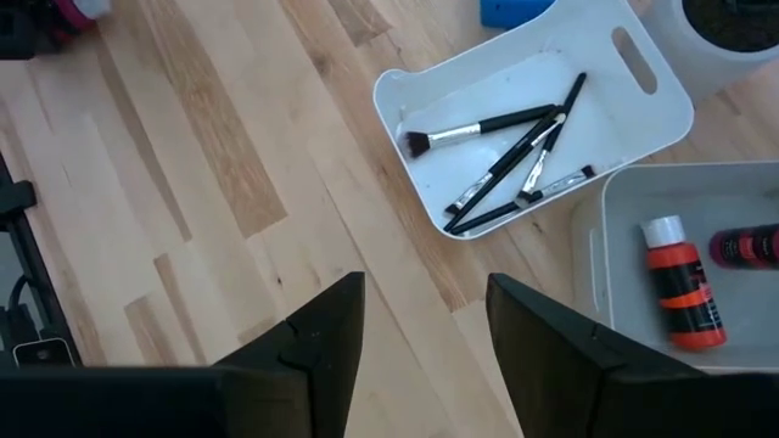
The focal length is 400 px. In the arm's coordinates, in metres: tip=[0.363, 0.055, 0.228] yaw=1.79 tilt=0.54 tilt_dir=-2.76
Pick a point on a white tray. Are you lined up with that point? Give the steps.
White tray: at (513, 74)
Spot straight below the gripper: (429, 290)
Error right in the image ≈ 0.079 m
Error up in the image ≈ 0.194 m
Image right, in the arm's axes = (cos(yaw), sin(yaw)) = (cos(1.79), sin(1.79)) = (-0.217, 0.976)
Image up, in the arm's axes = (-sin(yaw), cos(yaw)) = (-0.976, -0.217)
Move = error right * image right + error up * image up = 0.079 * (-0.217, 0.976) + 0.194 * (-0.976, -0.217) = (-0.206, 0.035) m
Goal = tip + move = (0.363, 0.055) + (-0.206, 0.035) = (0.157, 0.090) m
Distance to move = sqrt((-0.206)^2 + 0.035^2) = 0.209 m
Lined up (within 0.02 m)? 0.209 >= 0.02, so no
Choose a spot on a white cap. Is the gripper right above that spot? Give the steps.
White cap: at (663, 230)
Spot straight below the gripper: (429, 290)
Error right in the image ≈ 0.182 m
Error up in the image ≈ 0.046 m
Image right, in the arm's axes = (cos(yaw), sin(yaw)) = (cos(1.79), sin(1.79)) = (-0.217, 0.976)
Image up, in the arm's axes = (-sin(yaw), cos(yaw)) = (-0.976, -0.217)
Move = error right * image right + error up * image up = 0.182 * (-0.217, 0.976) + 0.046 * (-0.976, -0.217) = (-0.084, 0.168) m
Goal = tip + move = (0.363, 0.055) + (-0.084, 0.168) = (0.279, 0.223) m
Distance to move = sqrt((-0.084)^2 + 0.168^2) = 0.188 m
Lined up (within 0.02 m)? 0.188 >= 0.02, so no
